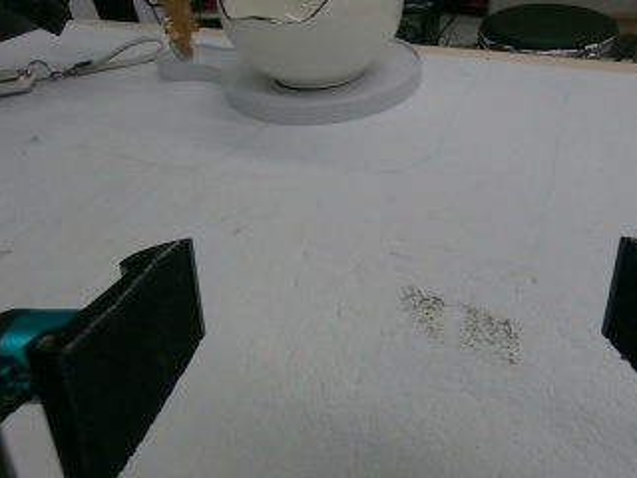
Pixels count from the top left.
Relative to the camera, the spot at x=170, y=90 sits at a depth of 0.398 meters.
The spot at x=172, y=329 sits 0.082 meters from the camera.
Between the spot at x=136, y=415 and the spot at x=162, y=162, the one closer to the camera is the spot at x=136, y=415.
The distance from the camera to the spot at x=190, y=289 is 0.089 meters.
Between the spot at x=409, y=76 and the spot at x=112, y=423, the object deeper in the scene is the spot at x=409, y=76.
